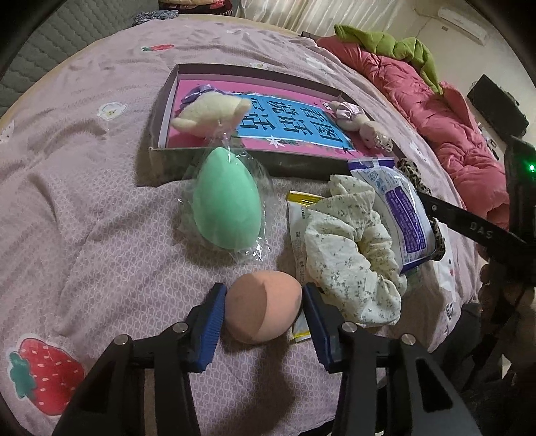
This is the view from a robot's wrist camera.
- To switch this shot from landscape to portrait, suppose you rotate it a quarter turn to the left, counterclockwise. Would the floral scrunchie then sit above or below the orange egg-shaped sponge?
- above
- To place a cup beside the floral scrunchie on the side away from the orange egg-shaped sponge, should it go left or right of the floral scrunchie in the image?
- right
